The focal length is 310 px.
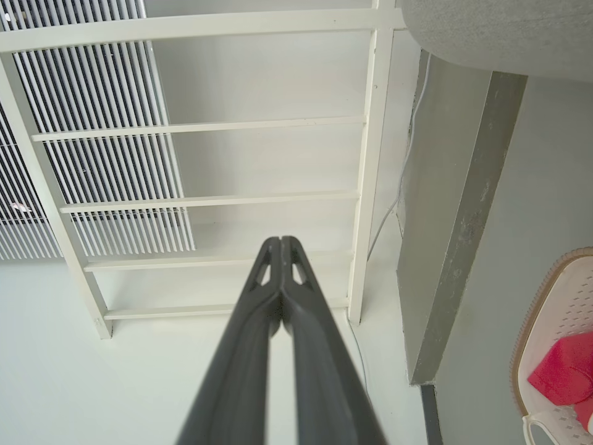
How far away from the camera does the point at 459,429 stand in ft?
2.80

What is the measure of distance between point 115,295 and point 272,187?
65.8 cm

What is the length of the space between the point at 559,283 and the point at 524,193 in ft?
0.90

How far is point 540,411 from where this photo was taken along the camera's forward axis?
43.6 cm

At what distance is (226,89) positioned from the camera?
0.88 m

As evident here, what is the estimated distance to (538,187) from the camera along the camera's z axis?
0.57 metres

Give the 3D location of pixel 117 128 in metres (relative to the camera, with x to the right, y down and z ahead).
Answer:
(-0.443, -0.234, 0.711)

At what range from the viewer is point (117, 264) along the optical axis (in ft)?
2.89

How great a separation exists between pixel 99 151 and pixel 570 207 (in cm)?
98.4

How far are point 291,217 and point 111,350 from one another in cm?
75.7

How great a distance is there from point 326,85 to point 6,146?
97.3 centimetres

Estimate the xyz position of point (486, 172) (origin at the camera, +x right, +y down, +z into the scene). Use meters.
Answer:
(0.392, -0.103, 0.652)

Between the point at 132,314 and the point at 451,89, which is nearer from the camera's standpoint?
the point at 451,89

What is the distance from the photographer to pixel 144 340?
0.98 metres

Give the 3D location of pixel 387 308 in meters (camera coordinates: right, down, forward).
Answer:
(0.305, 0.290, 1.044)

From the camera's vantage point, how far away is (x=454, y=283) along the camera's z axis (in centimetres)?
79.3

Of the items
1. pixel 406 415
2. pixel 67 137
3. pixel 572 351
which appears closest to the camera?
pixel 572 351

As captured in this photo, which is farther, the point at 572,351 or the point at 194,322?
the point at 194,322

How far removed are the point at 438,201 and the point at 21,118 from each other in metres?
1.02

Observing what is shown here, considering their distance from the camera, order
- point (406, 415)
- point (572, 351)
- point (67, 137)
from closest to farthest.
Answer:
point (572, 351) → point (67, 137) → point (406, 415)

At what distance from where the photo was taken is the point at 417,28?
32.9 centimetres

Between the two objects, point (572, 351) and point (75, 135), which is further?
point (75, 135)

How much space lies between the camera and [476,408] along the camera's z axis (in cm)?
77.4
